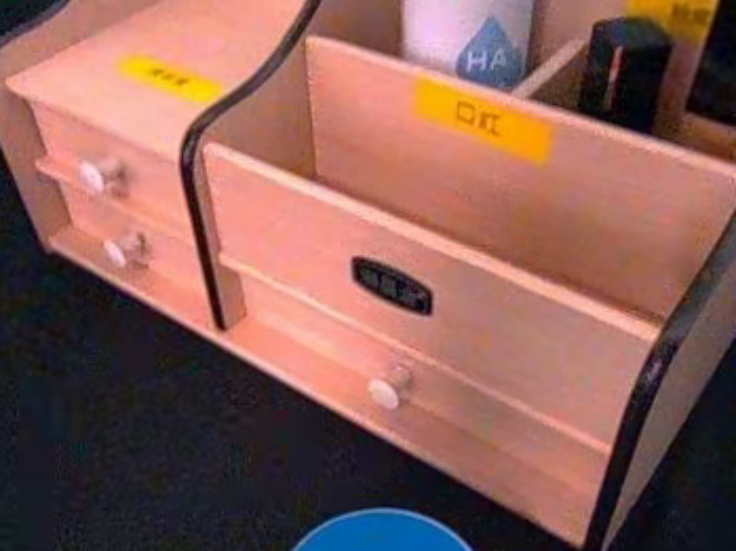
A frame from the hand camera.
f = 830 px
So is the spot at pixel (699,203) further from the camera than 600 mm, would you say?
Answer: no
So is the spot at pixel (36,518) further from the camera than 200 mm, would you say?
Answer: yes
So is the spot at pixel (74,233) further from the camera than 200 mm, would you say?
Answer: yes
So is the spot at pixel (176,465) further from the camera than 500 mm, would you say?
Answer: no
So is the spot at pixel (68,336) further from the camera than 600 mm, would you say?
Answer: no
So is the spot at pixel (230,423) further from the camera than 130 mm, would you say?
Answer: yes
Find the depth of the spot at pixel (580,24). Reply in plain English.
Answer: 302 mm, roughly.
